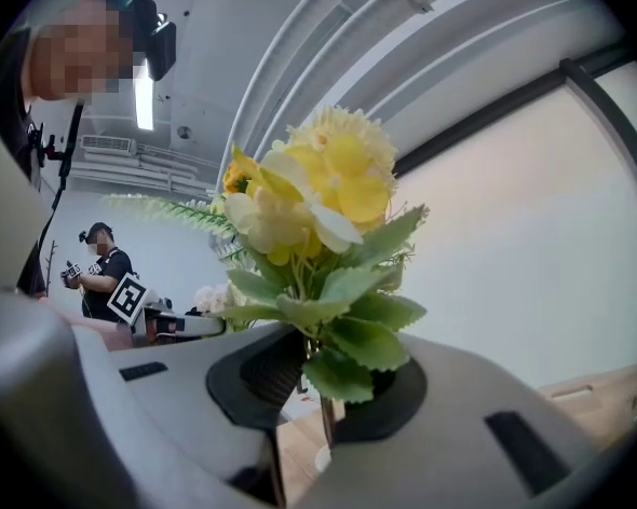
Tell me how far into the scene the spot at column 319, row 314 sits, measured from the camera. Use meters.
0.077
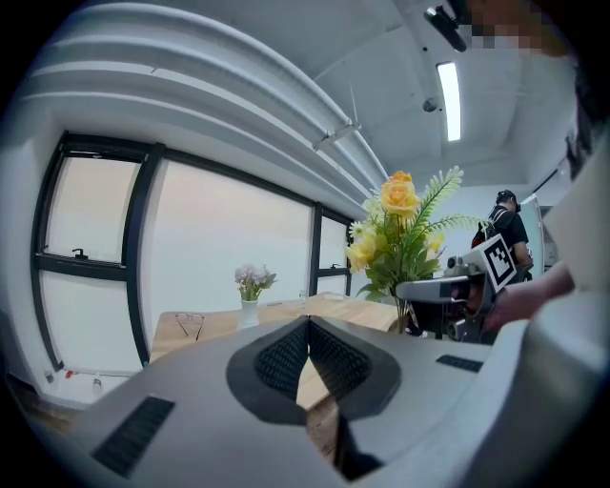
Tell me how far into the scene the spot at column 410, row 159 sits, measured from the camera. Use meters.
2.212
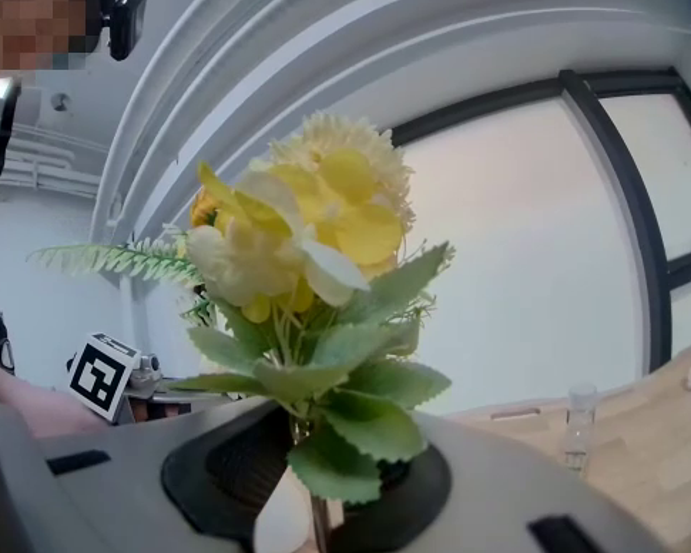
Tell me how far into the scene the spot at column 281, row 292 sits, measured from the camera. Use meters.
0.087
